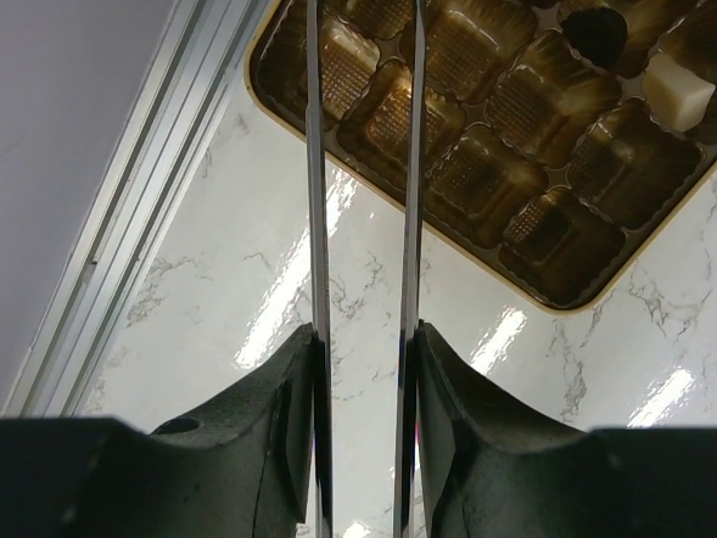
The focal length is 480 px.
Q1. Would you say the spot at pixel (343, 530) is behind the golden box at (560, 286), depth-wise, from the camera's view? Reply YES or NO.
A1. YES

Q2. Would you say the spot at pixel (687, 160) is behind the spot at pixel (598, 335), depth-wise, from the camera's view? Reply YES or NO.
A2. NO

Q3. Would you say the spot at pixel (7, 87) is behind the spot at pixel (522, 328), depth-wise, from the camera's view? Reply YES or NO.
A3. NO

